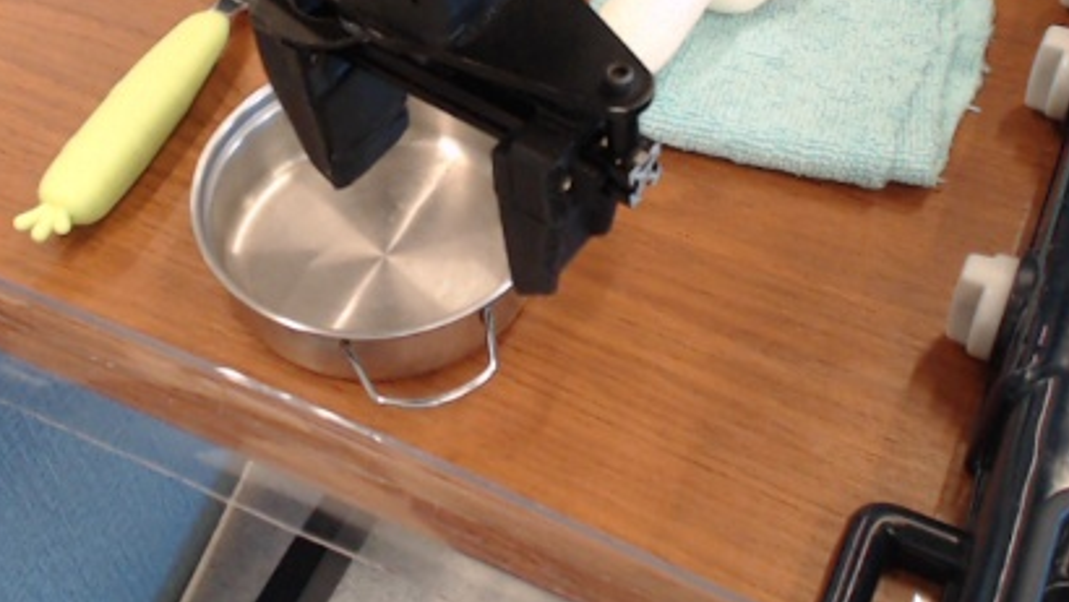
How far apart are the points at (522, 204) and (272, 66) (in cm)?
6.7
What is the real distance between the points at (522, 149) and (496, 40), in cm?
2.1
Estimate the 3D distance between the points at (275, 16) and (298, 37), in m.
0.007
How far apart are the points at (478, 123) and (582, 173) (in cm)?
2.6
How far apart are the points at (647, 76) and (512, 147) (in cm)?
3.2
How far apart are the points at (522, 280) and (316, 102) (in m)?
0.058
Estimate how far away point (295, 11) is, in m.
0.326
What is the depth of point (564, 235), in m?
0.307
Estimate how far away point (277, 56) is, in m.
0.331
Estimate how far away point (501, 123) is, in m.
0.309
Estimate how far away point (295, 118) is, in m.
0.346
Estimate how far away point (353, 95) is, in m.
0.347
